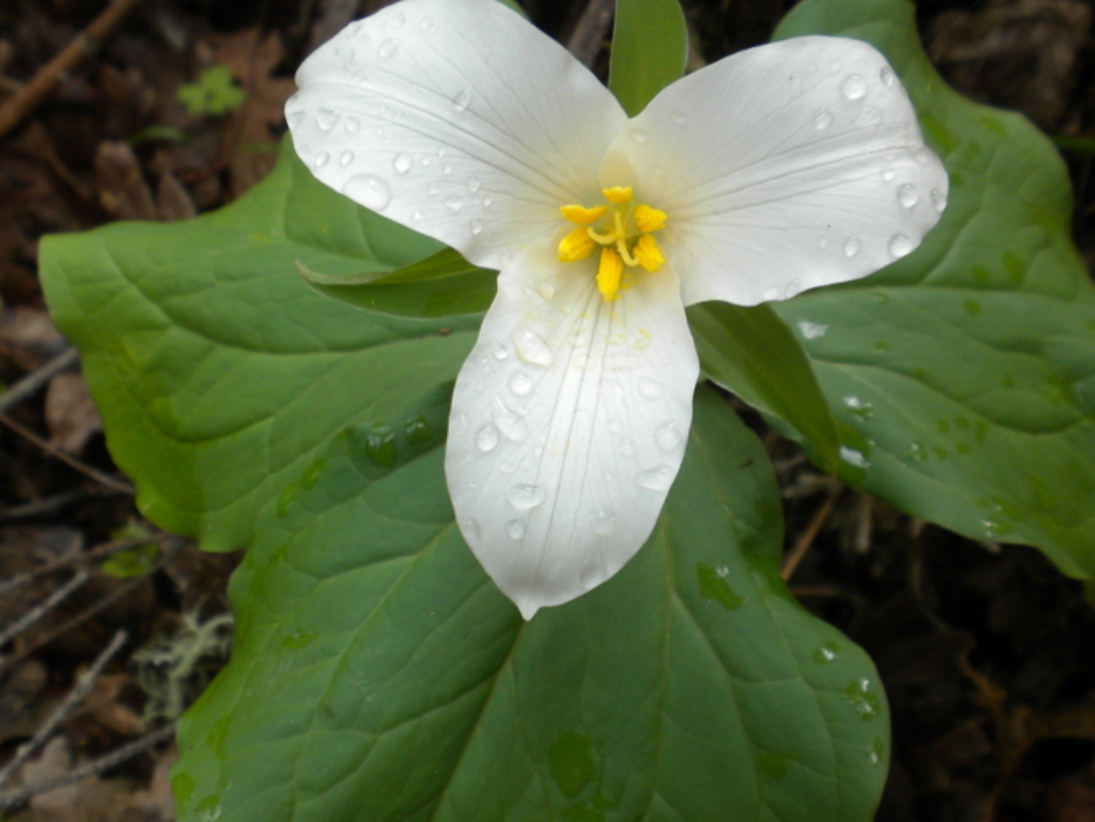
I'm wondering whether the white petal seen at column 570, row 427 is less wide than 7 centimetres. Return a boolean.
True
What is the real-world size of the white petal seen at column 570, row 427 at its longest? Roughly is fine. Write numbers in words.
Five centimetres
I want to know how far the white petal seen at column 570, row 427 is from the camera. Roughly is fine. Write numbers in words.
Fifteen centimetres
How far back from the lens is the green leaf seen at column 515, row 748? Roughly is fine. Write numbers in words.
Eighteen centimetres
